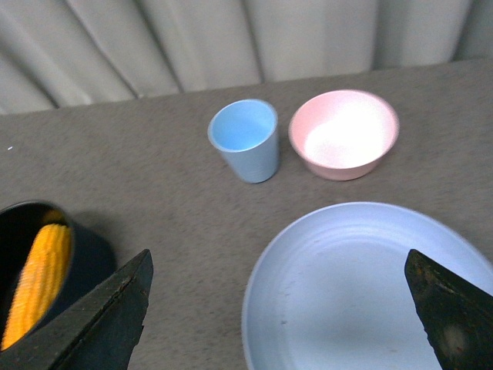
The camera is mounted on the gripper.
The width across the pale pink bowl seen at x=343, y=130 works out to 12.1 centimetres.
